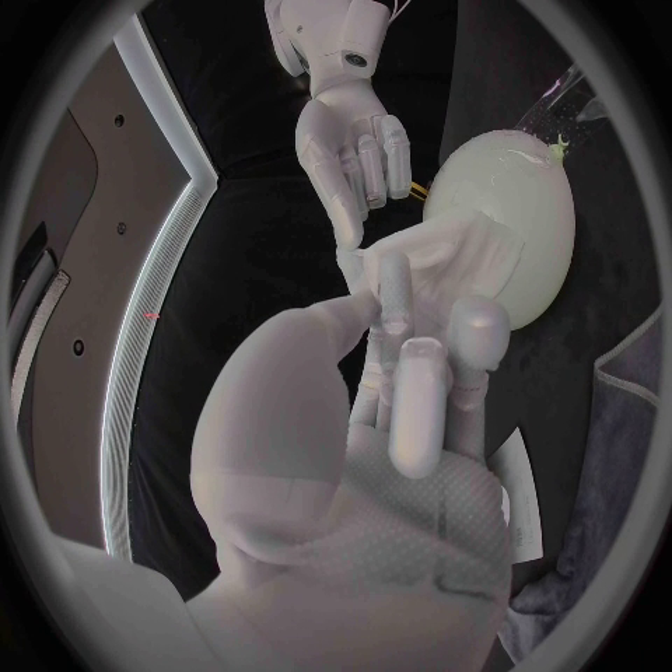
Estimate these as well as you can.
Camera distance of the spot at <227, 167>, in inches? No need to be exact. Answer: 49 inches.
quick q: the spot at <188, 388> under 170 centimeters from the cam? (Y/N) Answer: Y.
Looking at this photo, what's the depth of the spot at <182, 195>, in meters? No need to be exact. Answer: 1.01 meters.
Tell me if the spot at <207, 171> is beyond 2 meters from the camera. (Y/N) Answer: N.
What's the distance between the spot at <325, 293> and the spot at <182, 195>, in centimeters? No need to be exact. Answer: 136 centimeters.
